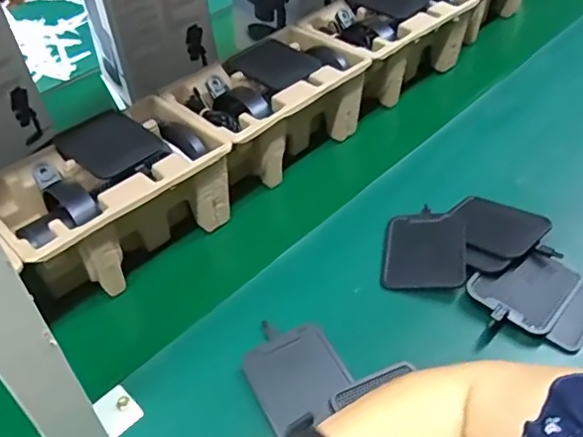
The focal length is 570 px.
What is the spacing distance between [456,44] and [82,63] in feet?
1.897

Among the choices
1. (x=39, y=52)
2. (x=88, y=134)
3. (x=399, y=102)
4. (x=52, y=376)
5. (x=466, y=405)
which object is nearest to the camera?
(x=466, y=405)

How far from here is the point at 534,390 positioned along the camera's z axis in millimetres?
303

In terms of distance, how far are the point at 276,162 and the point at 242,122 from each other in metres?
0.073

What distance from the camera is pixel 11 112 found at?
701 millimetres

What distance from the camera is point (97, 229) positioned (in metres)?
0.512

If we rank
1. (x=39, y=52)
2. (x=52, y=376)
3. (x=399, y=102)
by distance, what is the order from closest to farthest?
(x=52, y=376) → (x=399, y=102) → (x=39, y=52)

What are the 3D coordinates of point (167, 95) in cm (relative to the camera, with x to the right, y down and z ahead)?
(-14.3, -14.1, 64.6)

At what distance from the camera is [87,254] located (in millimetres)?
522

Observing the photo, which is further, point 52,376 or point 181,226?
point 181,226

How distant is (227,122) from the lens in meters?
0.602

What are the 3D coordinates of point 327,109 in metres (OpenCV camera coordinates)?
(0.046, -0.139, 0.724)

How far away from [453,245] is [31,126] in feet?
1.802

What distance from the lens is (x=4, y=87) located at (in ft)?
2.248

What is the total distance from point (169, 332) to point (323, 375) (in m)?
0.218

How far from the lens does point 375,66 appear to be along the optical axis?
731 millimetres

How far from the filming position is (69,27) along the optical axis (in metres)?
1.015

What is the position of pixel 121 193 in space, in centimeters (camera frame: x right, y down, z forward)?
(-16.0, -2.4, 52.7)

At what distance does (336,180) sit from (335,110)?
9.6cm

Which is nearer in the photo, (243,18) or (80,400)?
(80,400)

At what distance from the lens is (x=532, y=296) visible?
0.527 metres

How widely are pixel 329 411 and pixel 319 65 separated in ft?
1.361
